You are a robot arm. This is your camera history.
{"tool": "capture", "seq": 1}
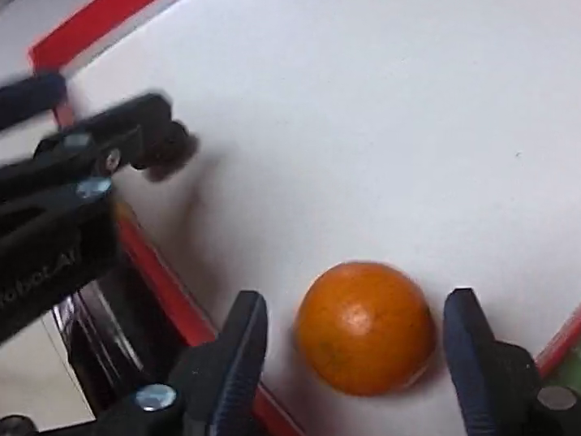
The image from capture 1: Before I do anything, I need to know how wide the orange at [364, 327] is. 3.3 cm
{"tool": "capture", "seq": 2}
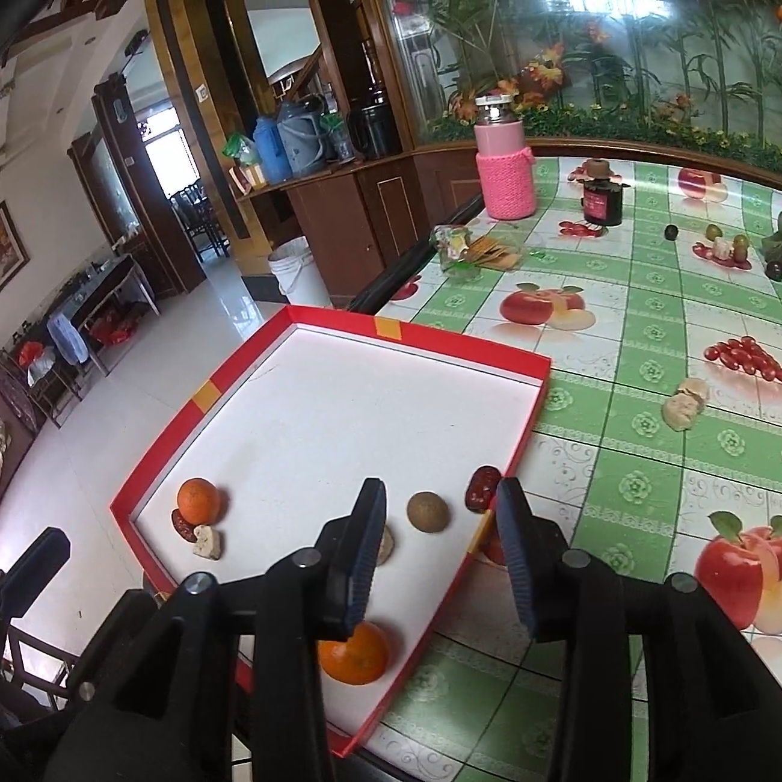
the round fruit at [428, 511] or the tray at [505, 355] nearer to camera the round fruit
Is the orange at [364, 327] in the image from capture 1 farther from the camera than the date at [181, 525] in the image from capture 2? nope
